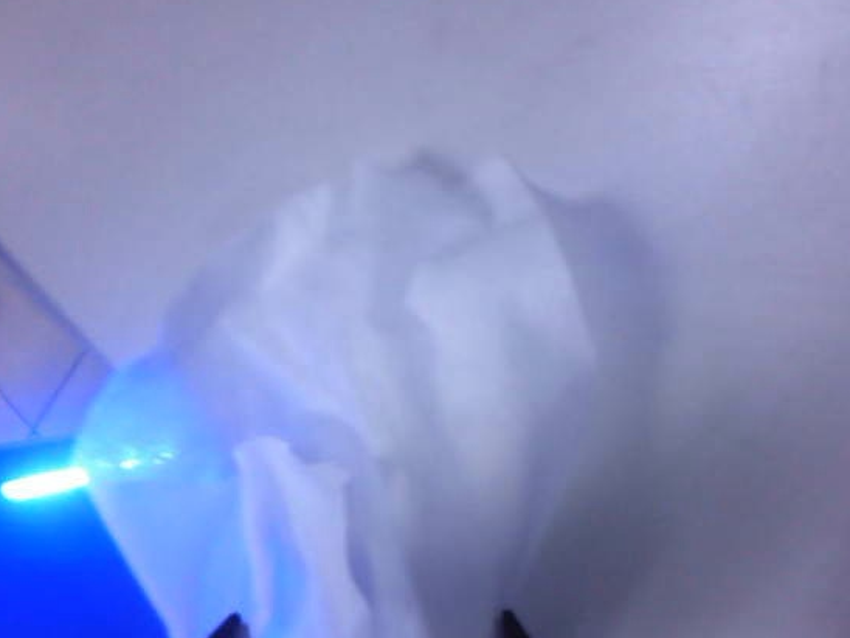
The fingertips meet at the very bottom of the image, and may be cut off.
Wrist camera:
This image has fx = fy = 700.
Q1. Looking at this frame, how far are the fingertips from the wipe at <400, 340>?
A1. About 1.8 inches.

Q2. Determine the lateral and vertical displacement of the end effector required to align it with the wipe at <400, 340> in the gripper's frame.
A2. 0.1 inches right, then 0.8 inches up.

